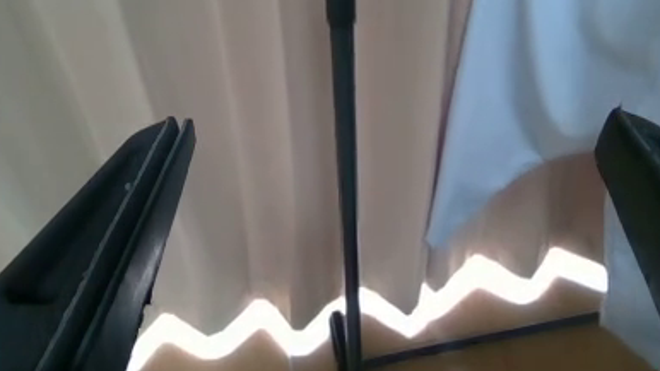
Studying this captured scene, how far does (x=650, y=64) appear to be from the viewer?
2.102ft

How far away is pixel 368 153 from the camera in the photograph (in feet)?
2.758

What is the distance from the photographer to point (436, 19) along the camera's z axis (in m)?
0.706

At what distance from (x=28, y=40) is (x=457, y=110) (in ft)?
1.687

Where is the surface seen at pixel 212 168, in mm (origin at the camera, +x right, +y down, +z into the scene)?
(-165, -25, 789)

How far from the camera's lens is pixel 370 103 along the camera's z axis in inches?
30.39

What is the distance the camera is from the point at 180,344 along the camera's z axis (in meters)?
1.074

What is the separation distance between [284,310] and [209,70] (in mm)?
554

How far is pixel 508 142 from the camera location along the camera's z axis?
80.4 cm

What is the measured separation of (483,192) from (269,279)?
0.408 m

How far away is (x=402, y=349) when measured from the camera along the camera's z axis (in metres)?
1.033

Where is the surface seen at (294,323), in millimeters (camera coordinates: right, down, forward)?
(-67, 260, 1068)

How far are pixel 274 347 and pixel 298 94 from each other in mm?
535

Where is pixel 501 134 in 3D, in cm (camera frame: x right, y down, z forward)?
(24.4, -7.4, 78.3)

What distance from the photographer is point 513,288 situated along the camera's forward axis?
3.607ft

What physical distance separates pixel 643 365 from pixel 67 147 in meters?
1.008

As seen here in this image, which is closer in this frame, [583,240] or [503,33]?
[503,33]

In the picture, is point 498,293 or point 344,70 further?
point 498,293

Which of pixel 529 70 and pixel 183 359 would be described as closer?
pixel 529 70

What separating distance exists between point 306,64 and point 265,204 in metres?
0.248

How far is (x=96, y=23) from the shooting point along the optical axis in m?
0.634
